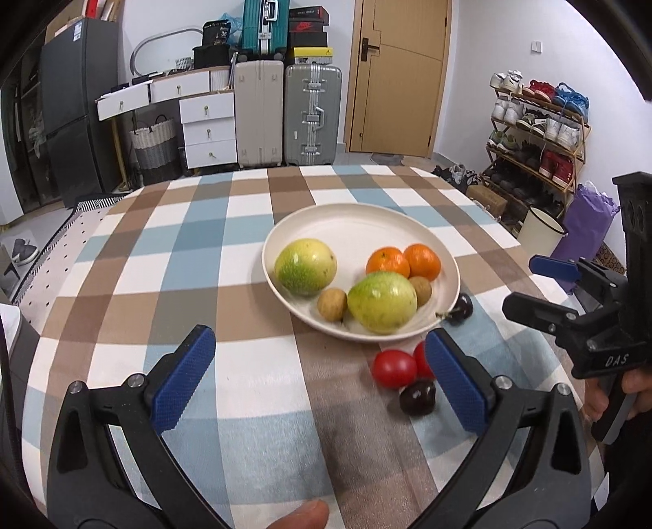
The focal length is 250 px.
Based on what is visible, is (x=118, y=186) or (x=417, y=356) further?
(x=118, y=186)

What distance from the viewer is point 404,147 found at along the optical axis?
2453 millimetres

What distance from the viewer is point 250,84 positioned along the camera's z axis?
1325 millimetres

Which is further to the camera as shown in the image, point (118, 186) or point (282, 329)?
point (118, 186)

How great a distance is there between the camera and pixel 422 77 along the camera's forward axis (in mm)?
1941

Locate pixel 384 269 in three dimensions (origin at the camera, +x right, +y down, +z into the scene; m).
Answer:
(0.062, 0.014, 0.232)

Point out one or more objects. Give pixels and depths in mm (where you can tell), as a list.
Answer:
- cream plate [359,227]: 325 mm
- door [397,77]: 1927 mm
- table [204,252]: 288 mm
- shoe rack [536,137]

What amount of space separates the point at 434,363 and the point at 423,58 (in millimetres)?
2849

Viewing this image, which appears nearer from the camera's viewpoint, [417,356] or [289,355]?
[417,356]

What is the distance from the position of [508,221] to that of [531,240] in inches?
16.40

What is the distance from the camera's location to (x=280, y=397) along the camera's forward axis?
166mm

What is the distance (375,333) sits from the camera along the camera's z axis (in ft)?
0.679

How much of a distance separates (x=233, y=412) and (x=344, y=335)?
0.104 m

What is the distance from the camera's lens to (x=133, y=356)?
0.168m

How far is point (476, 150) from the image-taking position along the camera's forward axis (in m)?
1.880

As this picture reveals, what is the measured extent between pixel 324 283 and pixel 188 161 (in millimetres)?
1742

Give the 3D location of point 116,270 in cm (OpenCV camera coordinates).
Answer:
(-26.3, 2.0, 24.6)

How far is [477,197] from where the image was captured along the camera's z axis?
1.385 m
